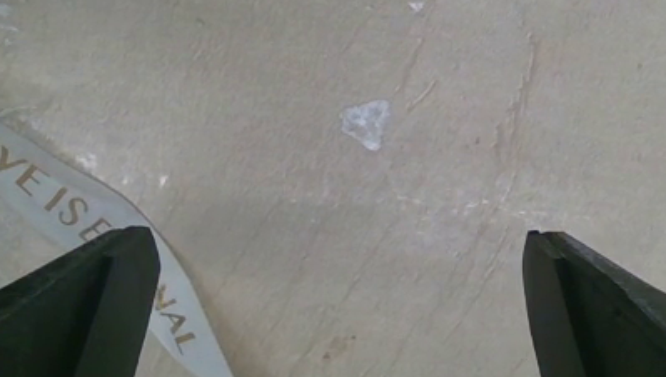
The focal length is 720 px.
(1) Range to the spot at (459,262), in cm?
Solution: approx. 26.3 cm
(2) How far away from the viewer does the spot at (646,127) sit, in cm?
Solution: approx. 24.9 cm
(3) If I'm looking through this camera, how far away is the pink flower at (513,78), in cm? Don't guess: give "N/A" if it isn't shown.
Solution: N/A
